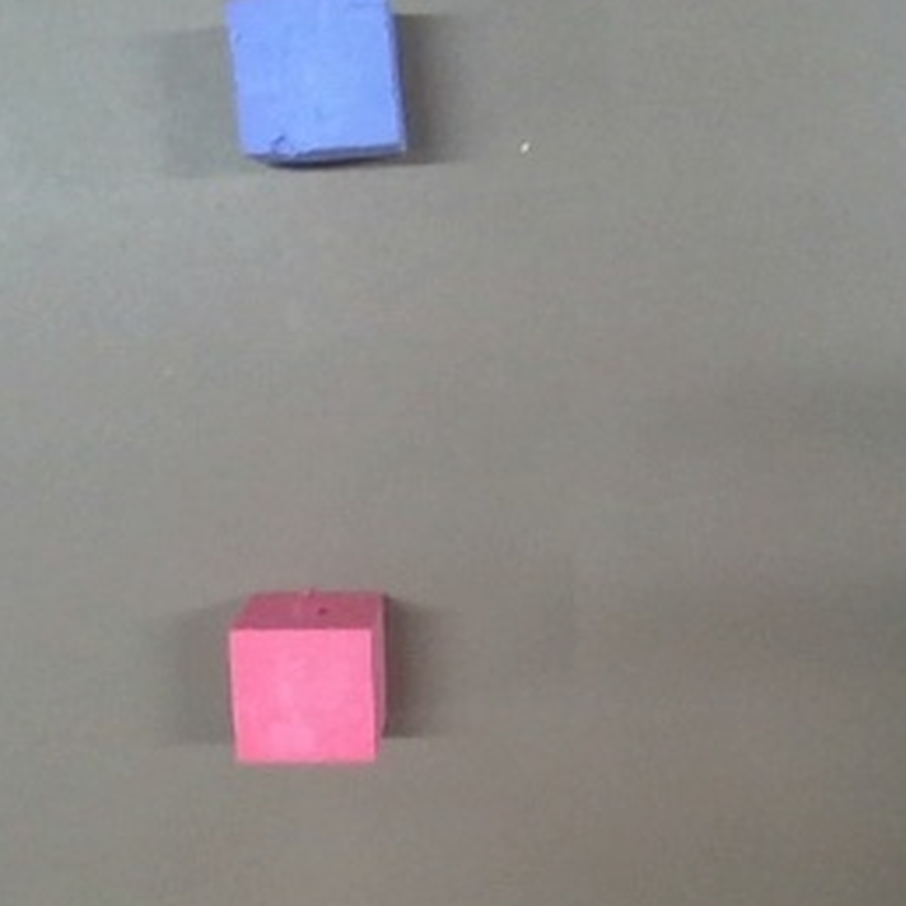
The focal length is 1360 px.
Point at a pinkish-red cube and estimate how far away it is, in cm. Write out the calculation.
Position in the image: (309, 676)
Edge pixels: (309, 592), (309, 764)
Apparent size = 764 - 592 = 172 px
Real size ~ 7.6 cm
Distance from the camera = focal length * real size / apparent size = 1360 * 7.6 / 172 = 60.1 cm
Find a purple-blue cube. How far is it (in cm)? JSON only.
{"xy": [316, 71], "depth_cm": 51.7}
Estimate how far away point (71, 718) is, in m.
0.632
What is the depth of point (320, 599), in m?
0.613
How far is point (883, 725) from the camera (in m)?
0.637
